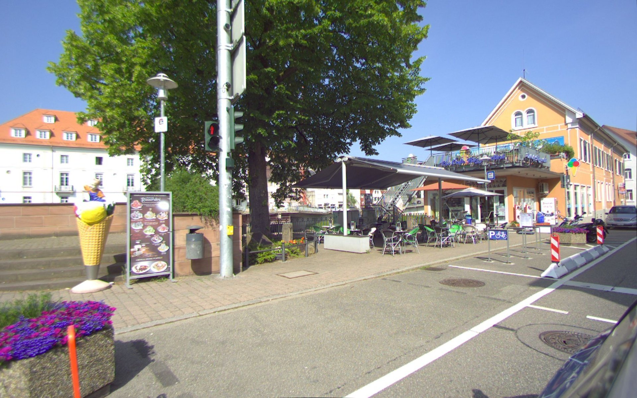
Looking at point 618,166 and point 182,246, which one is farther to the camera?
point 618,166

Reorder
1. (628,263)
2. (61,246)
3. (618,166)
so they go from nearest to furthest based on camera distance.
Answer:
1. (61,246)
2. (628,263)
3. (618,166)

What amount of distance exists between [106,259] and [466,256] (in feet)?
30.9

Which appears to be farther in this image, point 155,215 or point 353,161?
point 353,161

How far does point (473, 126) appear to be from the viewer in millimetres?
21968

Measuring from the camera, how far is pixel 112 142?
11.1 metres

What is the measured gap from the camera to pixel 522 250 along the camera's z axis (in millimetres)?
10927

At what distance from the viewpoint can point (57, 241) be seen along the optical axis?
26.7ft

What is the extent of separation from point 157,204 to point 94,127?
157 inches

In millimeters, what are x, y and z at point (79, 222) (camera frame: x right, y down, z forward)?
(-4111, 462, 5765)

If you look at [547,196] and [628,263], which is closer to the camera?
[628,263]

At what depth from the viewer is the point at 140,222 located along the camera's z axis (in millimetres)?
6379

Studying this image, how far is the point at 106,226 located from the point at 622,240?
61.4 feet

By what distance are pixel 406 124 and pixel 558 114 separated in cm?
2281

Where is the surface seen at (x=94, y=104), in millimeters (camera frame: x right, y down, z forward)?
(-4856, -1920, 7288)

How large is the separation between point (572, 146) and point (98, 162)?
65221mm

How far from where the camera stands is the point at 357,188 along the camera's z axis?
1742 centimetres

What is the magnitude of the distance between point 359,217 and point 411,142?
10765 mm

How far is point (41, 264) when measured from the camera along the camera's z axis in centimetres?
649

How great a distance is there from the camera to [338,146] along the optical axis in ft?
49.8

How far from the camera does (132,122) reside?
956 centimetres

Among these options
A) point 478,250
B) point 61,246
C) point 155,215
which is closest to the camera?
point 155,215

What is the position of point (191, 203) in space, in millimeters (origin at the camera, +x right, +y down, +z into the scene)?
(-2638, 163, 7086)
